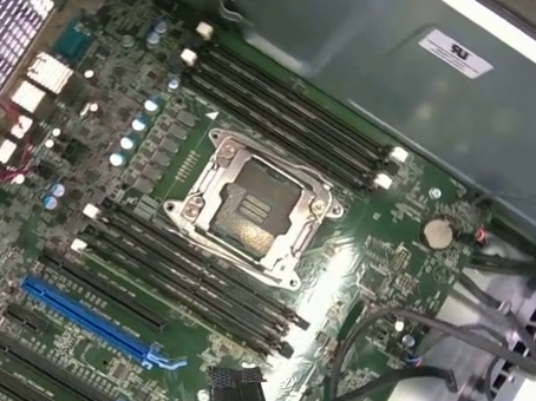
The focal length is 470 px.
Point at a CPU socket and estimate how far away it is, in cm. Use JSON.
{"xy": [254, 211], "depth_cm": 30.7}
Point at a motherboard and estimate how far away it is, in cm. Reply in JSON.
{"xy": [207, 215], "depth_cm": 29.9}
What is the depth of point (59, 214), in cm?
30.2
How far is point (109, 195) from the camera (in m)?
0.304
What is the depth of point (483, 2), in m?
0.165
